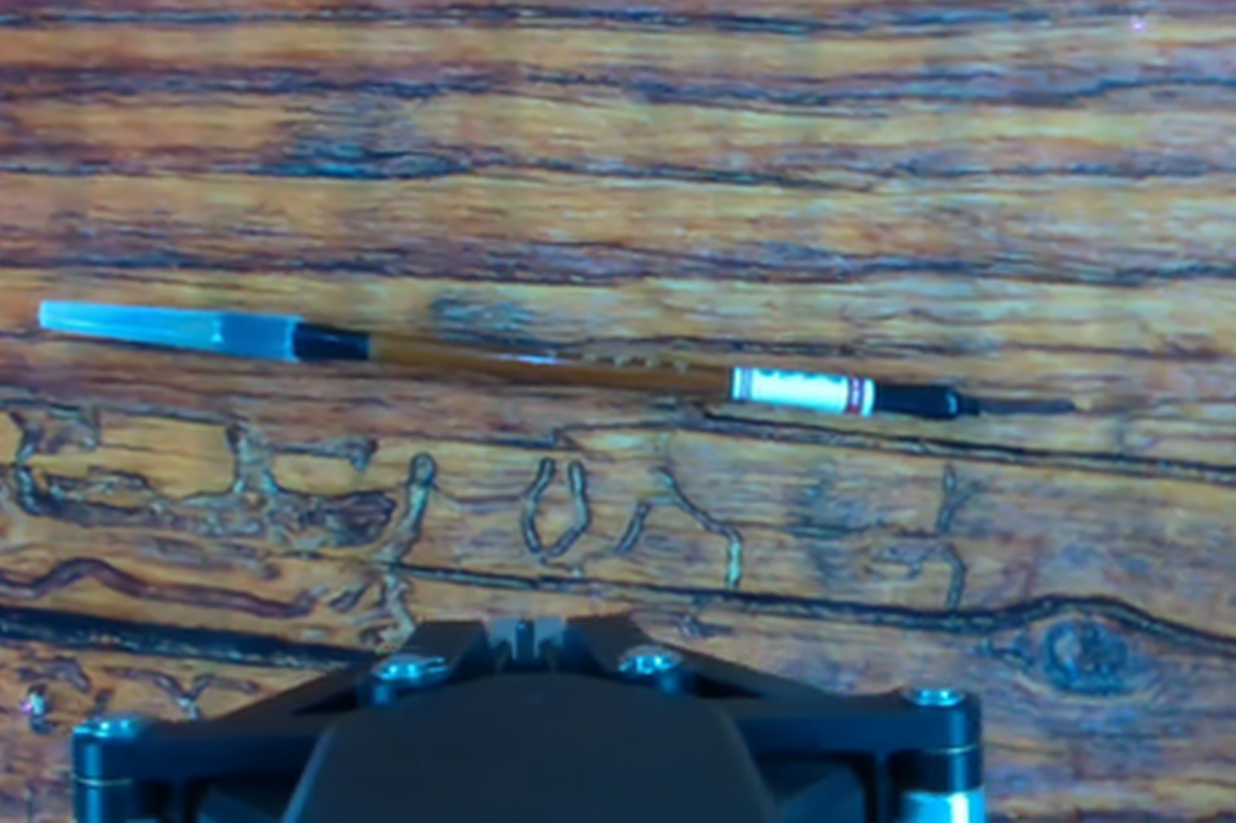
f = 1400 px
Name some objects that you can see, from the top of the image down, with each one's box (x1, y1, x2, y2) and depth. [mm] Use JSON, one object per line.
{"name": "pen with blue cap", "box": [40, 301, 981, 419], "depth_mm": 379}
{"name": "black plastic object", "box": [292, 323, 373, 363], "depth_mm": 377}
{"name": "black plastic object", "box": [873, 382, 981, 419], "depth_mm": 364}

